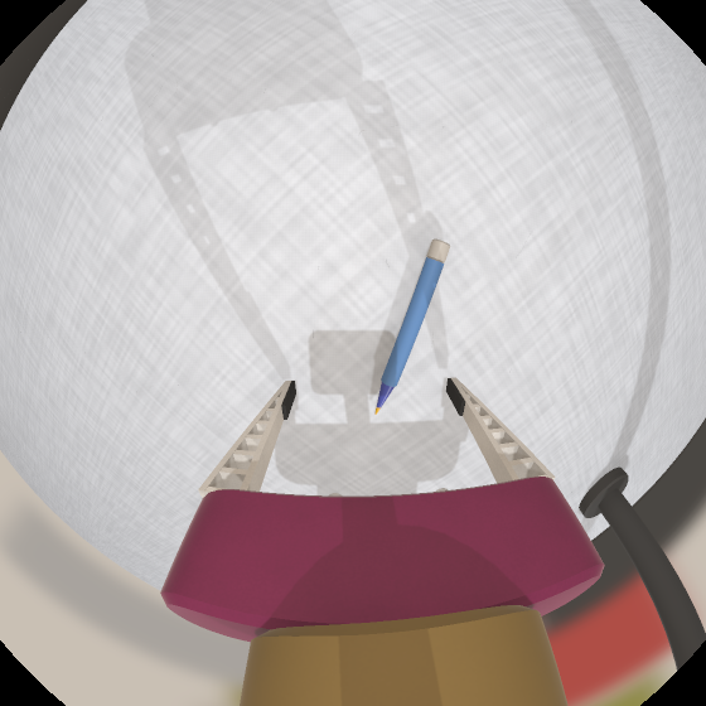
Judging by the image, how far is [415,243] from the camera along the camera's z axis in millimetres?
152

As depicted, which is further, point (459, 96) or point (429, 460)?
point (429, 460)

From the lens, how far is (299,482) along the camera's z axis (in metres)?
0.22

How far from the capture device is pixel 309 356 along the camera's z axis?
17.7 cm

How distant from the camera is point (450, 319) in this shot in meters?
0.17

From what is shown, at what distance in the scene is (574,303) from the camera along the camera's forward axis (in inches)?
6.53

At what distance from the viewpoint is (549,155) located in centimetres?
12.6

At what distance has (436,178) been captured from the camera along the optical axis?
0.449 feet

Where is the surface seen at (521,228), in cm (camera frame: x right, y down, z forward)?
(10.8, -8.0, 14.7)

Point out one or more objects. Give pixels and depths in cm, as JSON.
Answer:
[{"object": "marker", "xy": [414, 318], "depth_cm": 15.8}]

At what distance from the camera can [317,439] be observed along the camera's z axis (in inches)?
7.98

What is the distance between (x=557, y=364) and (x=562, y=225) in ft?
0.35

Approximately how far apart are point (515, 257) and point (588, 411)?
181 millimetres

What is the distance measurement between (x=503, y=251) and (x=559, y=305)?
0.211 feet

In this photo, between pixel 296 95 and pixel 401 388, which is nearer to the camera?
pixel 296 95

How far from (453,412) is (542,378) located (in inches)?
3.17

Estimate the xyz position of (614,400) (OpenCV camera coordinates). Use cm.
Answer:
(27.5, 5.0, 20.4)
